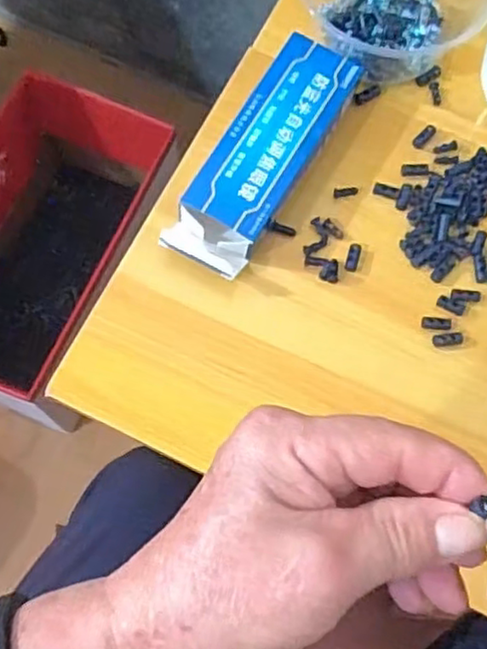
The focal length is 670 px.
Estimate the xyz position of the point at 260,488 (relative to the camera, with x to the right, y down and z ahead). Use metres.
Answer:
(0.005, 0.050, 0.202)

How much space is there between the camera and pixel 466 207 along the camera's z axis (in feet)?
1.530

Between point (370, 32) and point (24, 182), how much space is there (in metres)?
0.561

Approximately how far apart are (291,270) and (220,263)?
0.171 feet

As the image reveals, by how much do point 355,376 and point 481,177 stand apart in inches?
6.63

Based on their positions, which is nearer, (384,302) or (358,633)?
(384,302)

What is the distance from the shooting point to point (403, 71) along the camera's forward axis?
1.648 ft

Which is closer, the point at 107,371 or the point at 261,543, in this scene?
the point at 261,543

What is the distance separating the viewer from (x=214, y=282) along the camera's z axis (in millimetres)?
452

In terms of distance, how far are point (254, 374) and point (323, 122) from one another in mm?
174

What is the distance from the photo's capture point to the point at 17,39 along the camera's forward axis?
115.7cm

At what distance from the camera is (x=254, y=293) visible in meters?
0.451

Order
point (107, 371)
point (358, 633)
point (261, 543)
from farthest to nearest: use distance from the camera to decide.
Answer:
point (358, 633), point (107, 371), point (261, 543)

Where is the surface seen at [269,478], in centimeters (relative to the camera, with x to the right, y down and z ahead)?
(0.8, 4.7, 20.3)

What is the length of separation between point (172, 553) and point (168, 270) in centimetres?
27.0

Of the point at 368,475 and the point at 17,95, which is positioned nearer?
the point at 368,475

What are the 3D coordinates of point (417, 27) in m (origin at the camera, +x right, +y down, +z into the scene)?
(0.127, -0.216, 0.508)

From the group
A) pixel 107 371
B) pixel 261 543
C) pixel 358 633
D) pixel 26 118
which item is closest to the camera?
pixel 261 543

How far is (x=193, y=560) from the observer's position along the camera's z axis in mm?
199

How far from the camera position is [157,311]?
443 mm

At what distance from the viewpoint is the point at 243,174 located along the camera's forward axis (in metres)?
0.439

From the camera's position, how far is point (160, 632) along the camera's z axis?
0.197m

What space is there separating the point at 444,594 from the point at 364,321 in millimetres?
240
